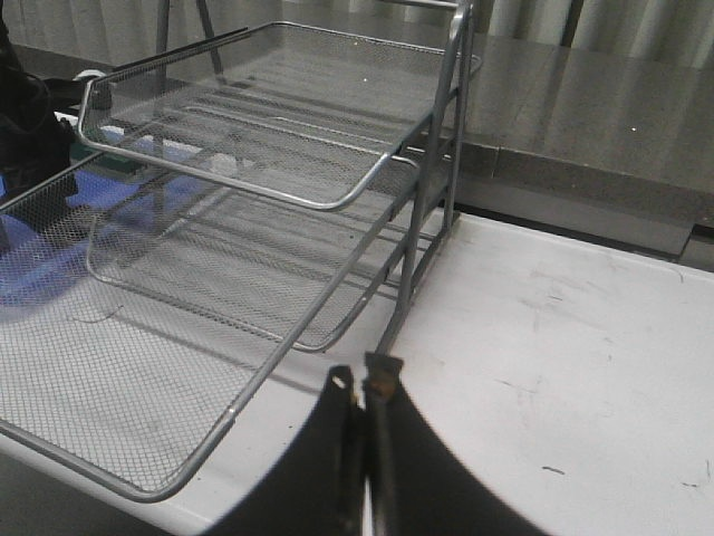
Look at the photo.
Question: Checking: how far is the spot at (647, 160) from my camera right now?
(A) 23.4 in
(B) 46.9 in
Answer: A

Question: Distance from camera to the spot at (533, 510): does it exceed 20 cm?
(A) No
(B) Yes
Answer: B

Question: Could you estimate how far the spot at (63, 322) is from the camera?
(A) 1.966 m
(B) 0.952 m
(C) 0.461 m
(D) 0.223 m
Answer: C

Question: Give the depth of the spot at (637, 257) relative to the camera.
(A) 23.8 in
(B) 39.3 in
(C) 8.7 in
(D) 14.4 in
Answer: A

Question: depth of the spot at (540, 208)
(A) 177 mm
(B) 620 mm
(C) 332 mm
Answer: B

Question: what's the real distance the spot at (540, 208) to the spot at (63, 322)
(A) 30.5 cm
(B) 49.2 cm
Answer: B

